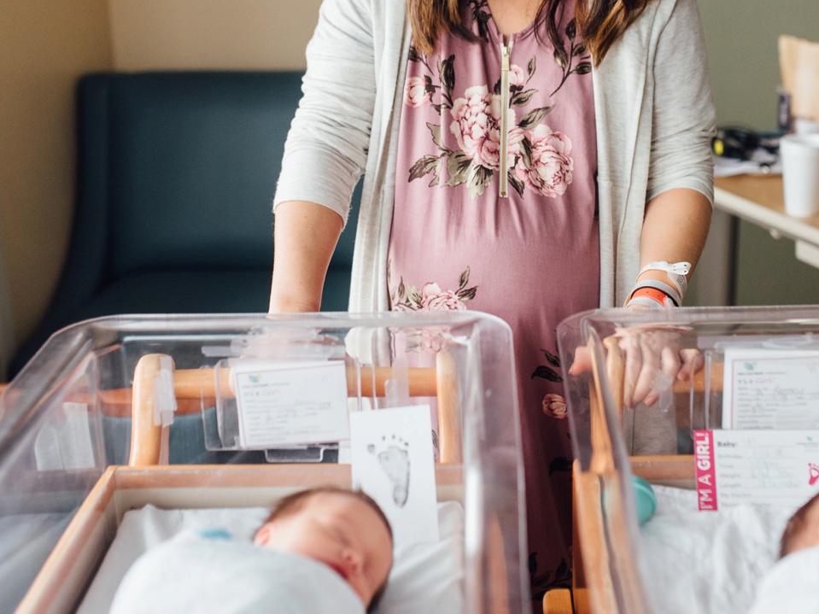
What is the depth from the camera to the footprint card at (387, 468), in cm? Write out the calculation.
Opposite edges: (386, 408), (396, 549)
True size across the view ≈ 12.2 cm
Size in pixels = sqrt((396 - 386)^2 + (549 - 408)^2) = 141 px
Focal length ≈ 990 px
Distance from the camera = focal length * true size / size in pixels = 990 * 12.2 / 141 = 85.7 cm
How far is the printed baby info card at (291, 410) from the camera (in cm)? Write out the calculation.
Opposite edges: (237, 404), (347, 404)
True size across the view ≈ 10.0 cm
Size in pixels = 347 - 237 = 110 px
Distance from the camera = focal length * true size / size in pixels = 990 * 10.0 / 110 = 90.0 cm
